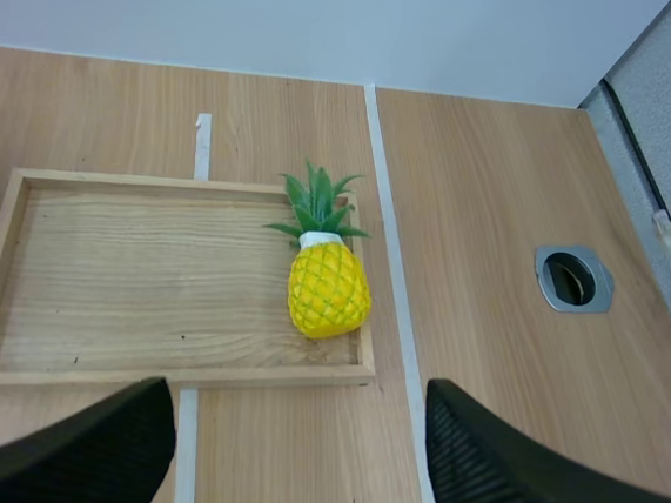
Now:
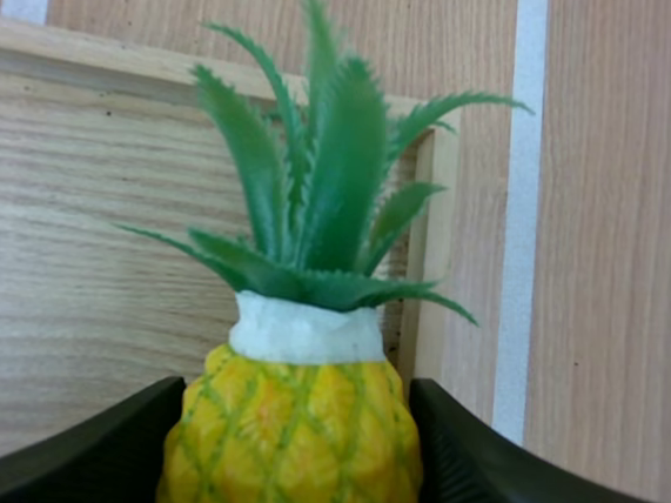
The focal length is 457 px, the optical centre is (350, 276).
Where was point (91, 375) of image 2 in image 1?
[241, 290]
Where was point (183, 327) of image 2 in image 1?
[271, 272]
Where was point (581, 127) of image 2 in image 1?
[407, 195]
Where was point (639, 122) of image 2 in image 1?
[431, 191]
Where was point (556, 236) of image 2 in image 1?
[406, 234]
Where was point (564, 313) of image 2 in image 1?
[416, 261]
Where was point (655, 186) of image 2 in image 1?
[443, 212]
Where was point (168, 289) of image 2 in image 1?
[264, 260]
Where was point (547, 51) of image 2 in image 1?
[388, 171]
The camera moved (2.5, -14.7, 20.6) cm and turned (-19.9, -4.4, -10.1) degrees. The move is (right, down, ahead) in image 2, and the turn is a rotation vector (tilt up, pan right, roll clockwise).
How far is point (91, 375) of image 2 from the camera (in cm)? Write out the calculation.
Same point in image 1: (241, 290)
Lens distortion: small
With the camera's turn undone = (241, 290) rotated by (19.9, 4.4, 10.1) degrees = (286, 110)
Disparity in y = 110 − 375 = -265 px
Pixels from centre = 110 − 276 = -166 px
Depth = (focal length × move down − pixels from centre × move ahead) ÷ disparity = (457 × (-14.7) − (-166) × 20.6) ÷ (-265) = (-6717.9 − (-3419.6)) ÷ (-265) = -3298.3 ÷ (-265) = 12.4 cm
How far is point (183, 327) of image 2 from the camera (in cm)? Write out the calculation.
Same point in image 1: (271, 272)
Lens distortion: small
With the camera's turn undone = (271, 272) rotated by (19.9, 4.4, 10.1) degrees = (319, 96)
Disparity in y = 96 − 327 = -231 px
Pixels from centre = 96 − 276 = -180 px
Depth = (focal length × move down − pixels from centre × move ahead) ÷ disparity = (457 × (-14.7) − (-180) × 20.6) ÷ (-231) = (-6717.9 − (-3708)) ÷ (-231) = -3009.9 ÷ (-231) = 13.0 cm
